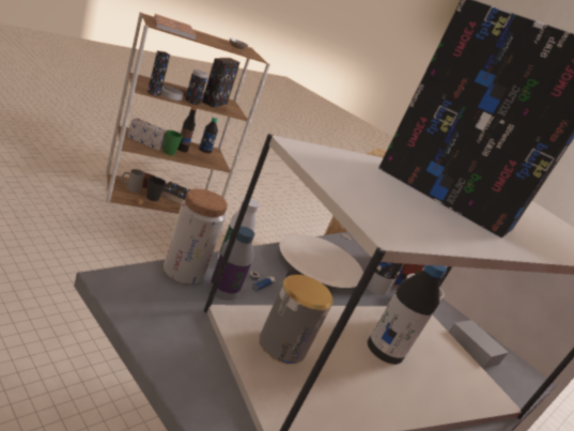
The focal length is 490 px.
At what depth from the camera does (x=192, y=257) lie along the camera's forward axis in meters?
0.759

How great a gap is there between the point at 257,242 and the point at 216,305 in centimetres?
171.3

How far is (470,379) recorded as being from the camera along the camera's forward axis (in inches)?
32.72

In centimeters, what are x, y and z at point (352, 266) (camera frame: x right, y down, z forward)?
(13.4, 10.7, 102.7)

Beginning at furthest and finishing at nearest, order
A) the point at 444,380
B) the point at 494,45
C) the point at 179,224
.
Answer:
the point at 444,380, the point at 179,224, the point at 494,45

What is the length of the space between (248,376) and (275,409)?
5.6cm

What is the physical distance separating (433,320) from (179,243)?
518 millimetres

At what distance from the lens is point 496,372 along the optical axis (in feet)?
2.960

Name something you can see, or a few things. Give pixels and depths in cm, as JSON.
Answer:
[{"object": "box", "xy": [497, 112], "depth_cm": 57.8}, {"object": "block", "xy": [478, 343], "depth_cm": 90.3}, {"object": "jar", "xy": [195, 236], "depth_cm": 74.2}, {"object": "plate", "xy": [321, 260], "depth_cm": 102.4}]

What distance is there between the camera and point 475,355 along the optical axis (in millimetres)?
905

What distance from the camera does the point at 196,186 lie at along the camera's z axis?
2.770 m

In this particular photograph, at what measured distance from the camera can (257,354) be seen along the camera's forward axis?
68.7 cm

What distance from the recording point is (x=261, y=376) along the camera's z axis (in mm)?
651

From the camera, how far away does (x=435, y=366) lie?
0.826 meters

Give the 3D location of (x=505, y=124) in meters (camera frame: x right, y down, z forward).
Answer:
(0.245, -0.102, 0.576)

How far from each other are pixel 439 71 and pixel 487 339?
0.550 meters

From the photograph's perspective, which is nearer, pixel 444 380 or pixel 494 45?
pixel 494 45
